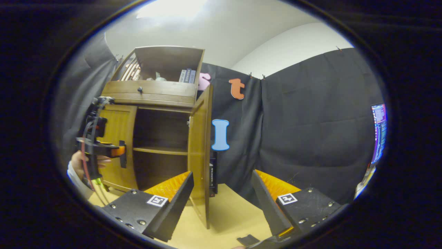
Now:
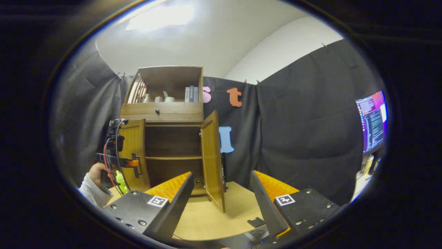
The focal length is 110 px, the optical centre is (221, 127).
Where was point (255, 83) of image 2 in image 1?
[261, 77]
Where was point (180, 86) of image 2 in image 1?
[177, 70]
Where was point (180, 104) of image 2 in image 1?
[169, 83]
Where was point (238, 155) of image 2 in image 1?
[233, 154]
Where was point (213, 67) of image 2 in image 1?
[218, 58]
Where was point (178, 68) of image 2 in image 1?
[178, 48]
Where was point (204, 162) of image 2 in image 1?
[189, 157]
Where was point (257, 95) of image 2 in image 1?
[262, 90]
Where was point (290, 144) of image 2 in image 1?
[294, 147]
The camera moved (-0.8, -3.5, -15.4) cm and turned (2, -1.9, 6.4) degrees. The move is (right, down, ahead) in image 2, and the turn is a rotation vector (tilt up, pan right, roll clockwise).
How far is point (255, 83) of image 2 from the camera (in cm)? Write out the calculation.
In image 1: (261, 77)
Lens distortion: too large to triangulate
Estimated depth ≈ 155.9 cm
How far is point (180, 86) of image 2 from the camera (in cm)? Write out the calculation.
In image 1: (177, 70)
Lens distortion: too large to triangulate
Estimated depth ≈ 101.4 cm
